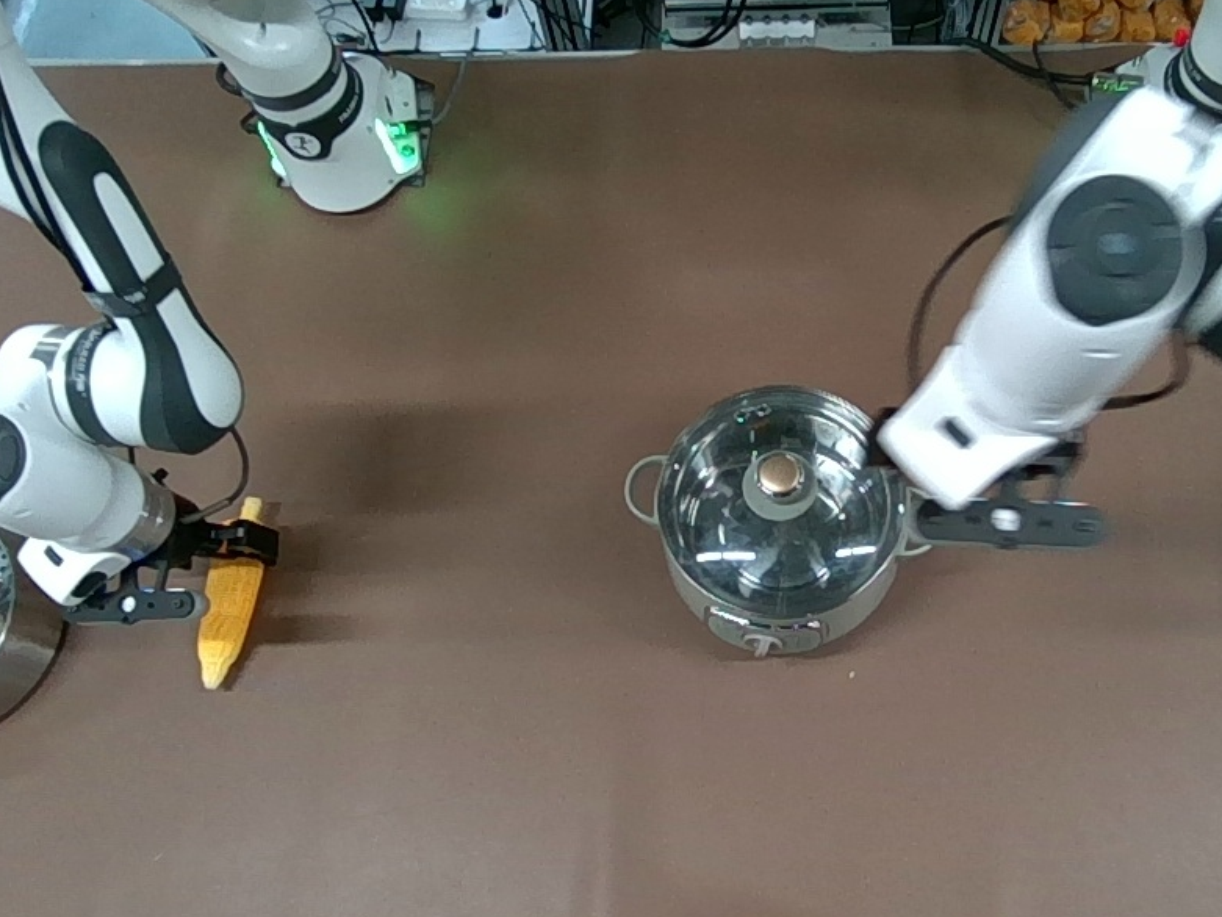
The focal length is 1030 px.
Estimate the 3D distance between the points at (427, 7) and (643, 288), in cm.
146.7
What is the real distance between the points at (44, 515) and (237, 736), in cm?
36.4
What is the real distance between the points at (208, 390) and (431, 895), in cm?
51.8
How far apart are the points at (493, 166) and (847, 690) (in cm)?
79.0
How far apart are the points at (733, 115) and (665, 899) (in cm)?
94.2
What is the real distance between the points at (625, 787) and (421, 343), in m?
0.577
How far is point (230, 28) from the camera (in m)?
1.029
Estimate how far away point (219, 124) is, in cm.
131.8
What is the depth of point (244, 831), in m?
1.028
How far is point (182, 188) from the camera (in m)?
1.301
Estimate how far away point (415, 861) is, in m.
1.016
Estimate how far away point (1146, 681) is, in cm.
105.6
